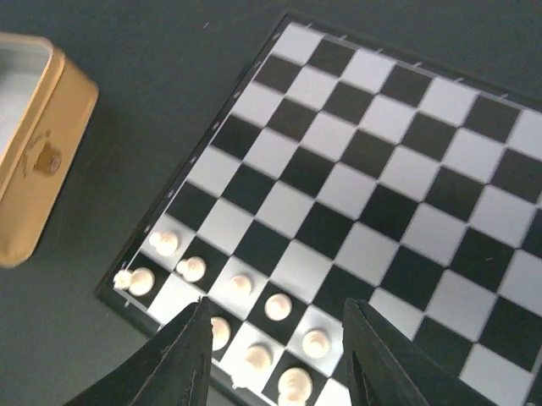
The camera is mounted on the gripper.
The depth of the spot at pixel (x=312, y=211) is 232 mm.
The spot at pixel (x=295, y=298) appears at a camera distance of 217 mm.
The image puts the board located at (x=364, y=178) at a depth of 232 mm.
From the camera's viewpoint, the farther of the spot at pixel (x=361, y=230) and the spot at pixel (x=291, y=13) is the spot at pixel (x=291, y=13).
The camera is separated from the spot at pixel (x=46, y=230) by 281 mm.
